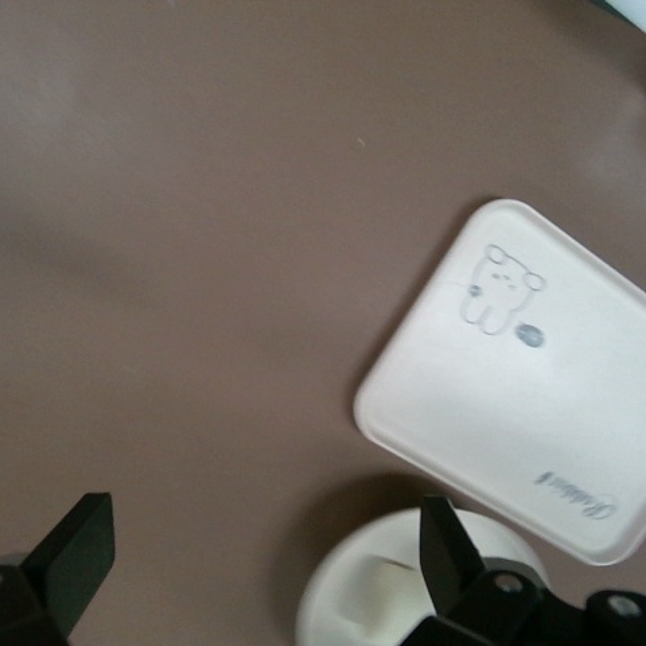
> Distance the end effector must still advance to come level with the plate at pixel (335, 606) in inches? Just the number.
10.5
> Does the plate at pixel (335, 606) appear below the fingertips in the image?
yes
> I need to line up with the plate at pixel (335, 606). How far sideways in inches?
right: 1.6
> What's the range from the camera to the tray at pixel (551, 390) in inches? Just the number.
17.7
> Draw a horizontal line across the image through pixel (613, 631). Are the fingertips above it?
yes
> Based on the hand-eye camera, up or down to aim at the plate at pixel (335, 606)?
down
